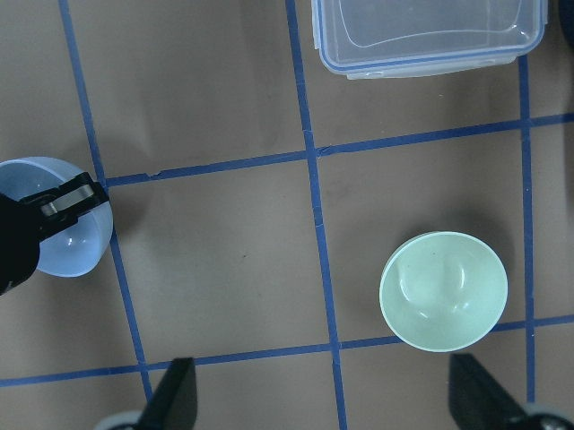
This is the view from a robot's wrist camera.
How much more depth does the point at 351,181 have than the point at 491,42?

9.8 cm

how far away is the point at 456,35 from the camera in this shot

37.8 cm

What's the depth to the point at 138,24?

45.1 cm

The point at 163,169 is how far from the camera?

48.1 cm

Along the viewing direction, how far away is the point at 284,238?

49.3 cm

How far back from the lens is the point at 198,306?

51.4 cm

